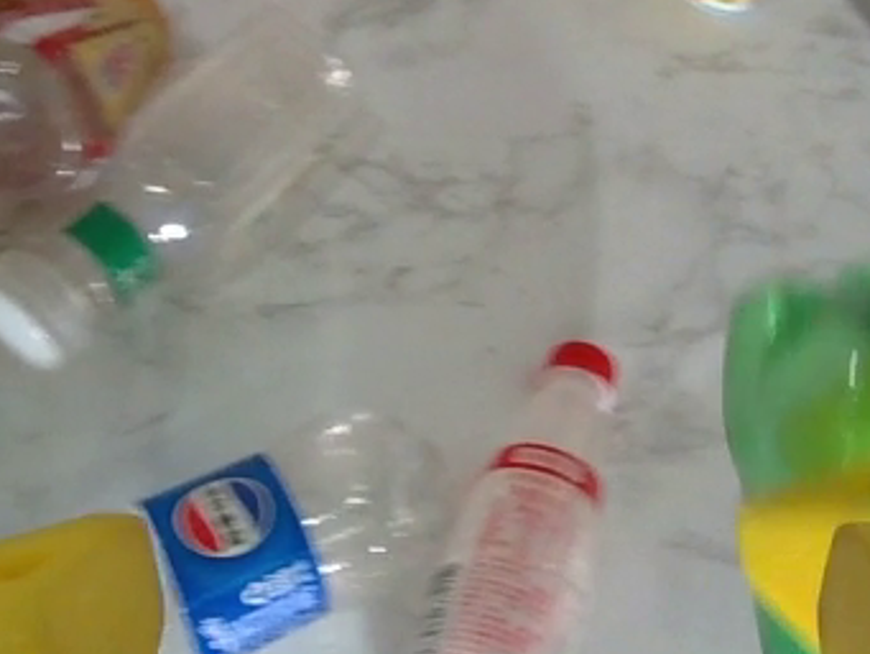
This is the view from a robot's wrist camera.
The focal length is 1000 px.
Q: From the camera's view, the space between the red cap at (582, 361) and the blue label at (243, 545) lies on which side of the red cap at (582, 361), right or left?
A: left
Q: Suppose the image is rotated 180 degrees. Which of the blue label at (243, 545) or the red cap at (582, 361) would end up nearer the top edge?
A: the blue label
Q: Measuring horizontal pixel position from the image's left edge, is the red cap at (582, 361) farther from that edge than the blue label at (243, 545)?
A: yes
